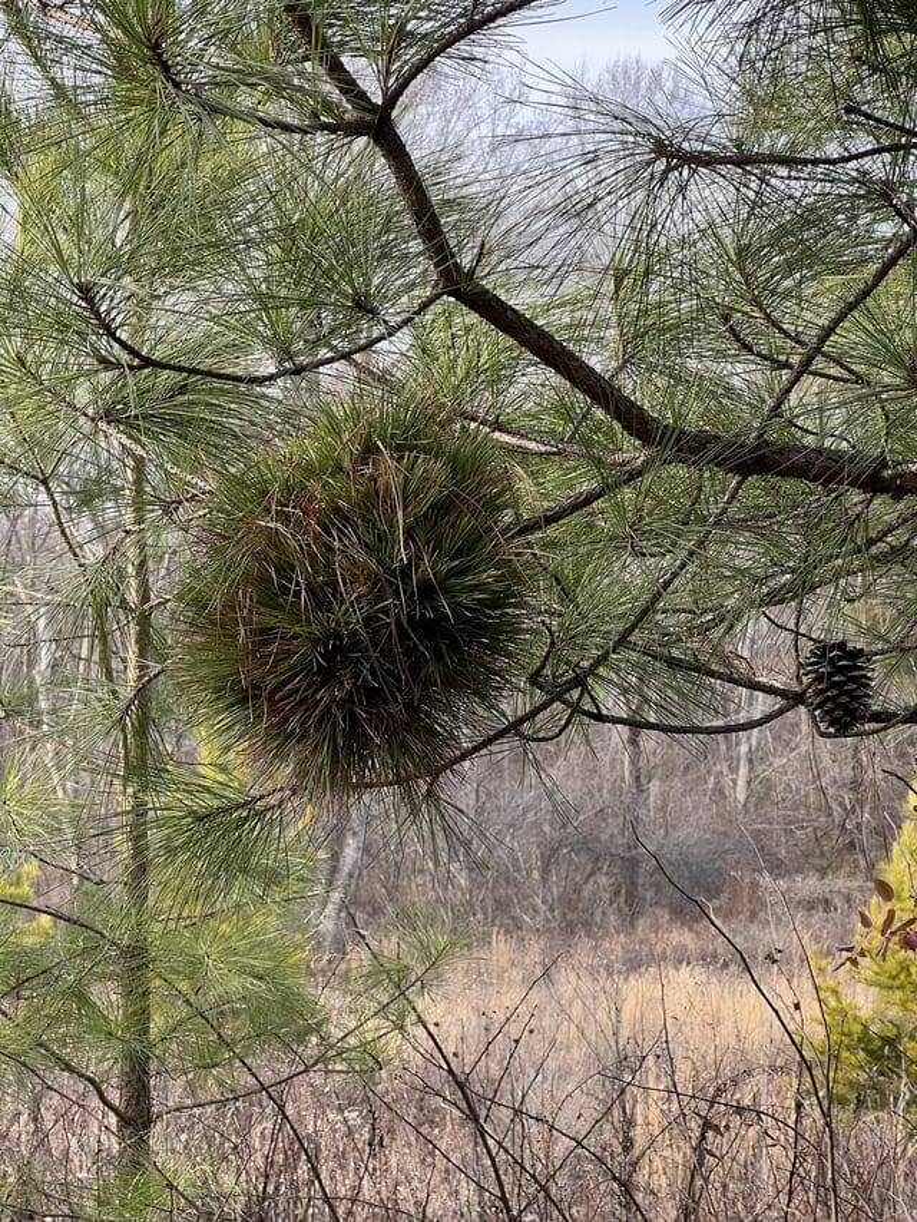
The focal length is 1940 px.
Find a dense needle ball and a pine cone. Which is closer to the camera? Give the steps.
Dense needle ball: at (358, 598), depth ≈ 147.1 cm
Pine cone: at (838, 685), depth ≈ 173.8 cm
Comparison: 147.1 < 173.8
Answer: dense needle ball
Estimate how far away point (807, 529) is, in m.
1.633
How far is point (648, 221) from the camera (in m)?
1.561
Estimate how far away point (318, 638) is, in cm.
147.1
